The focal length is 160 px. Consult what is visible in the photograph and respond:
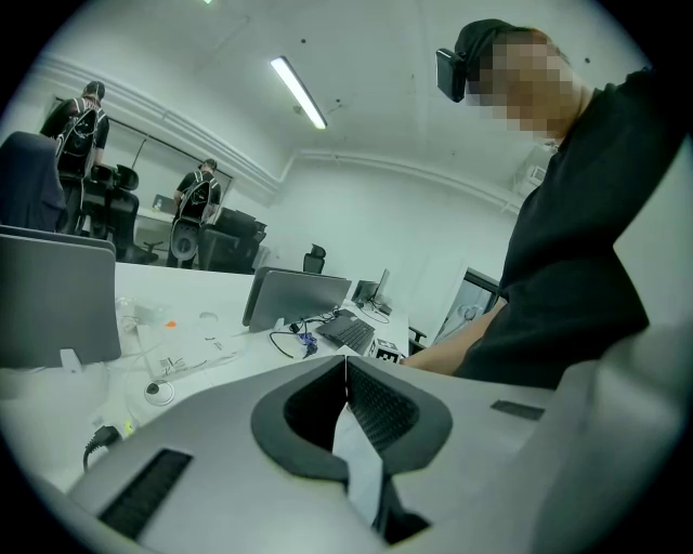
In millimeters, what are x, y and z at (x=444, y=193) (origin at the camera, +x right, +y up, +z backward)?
(1605, 1373, -2262)

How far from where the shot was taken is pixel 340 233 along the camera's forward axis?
2827 millimetres

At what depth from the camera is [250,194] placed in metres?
3.03

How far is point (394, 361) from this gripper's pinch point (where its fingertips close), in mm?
298

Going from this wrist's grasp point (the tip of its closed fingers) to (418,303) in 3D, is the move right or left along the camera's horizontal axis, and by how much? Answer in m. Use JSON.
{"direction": "right", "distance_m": 1.082}

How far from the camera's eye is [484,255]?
2028 mm

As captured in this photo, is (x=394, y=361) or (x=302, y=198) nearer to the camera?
(x=394, y=361)

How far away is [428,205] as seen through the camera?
2347 mm

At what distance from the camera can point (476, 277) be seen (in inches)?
87.01

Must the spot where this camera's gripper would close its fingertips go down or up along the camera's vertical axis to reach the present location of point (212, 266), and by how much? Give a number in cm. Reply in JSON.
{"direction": "up", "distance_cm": 12.7}

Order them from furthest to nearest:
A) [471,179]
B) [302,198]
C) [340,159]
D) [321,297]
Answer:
1. [302,198]
2. [340,159]
3. [471,179]
4. [321,297]

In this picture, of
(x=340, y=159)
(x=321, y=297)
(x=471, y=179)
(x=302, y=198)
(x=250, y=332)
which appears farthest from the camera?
(x=302, y=198)

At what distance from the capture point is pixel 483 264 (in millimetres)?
2030

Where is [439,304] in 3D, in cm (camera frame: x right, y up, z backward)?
(137.8, -40.7, -221.6)

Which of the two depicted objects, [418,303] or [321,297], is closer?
[321,297]

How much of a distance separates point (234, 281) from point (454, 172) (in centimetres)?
293.7

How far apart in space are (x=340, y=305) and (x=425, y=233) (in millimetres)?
1905

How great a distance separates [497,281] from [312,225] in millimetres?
3309

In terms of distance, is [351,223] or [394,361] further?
[351,223]

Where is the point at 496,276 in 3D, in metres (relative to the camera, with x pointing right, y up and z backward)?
(2.259, 0.011, -1.949)

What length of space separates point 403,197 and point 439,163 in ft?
3.22

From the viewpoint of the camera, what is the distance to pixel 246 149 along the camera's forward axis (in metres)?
2.25

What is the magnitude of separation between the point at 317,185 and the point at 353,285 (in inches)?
84.52

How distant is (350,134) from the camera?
2.52 meters

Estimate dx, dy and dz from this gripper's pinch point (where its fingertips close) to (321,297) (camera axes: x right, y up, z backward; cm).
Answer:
(-14.4, -5.6, -77.8)

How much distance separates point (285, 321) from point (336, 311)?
505 millimetres

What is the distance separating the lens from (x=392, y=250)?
2513 mm
